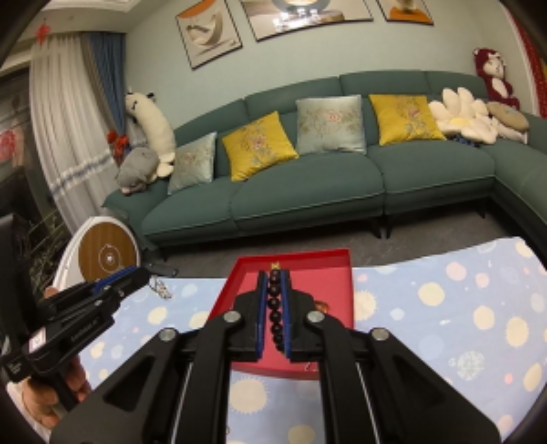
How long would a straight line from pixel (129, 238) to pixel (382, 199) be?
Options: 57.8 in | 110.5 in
57.8 in
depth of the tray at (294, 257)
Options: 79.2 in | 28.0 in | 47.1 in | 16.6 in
16.6 in
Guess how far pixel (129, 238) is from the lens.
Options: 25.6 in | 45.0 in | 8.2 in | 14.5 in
45.0 in
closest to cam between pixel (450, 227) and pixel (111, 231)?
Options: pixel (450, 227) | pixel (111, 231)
pixel (450, 227)
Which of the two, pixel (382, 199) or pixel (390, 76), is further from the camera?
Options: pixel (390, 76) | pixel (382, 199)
pixel (390, 76)
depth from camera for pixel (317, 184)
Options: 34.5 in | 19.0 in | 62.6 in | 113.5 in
34.5 in
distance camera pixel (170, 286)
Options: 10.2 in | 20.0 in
20.0 in
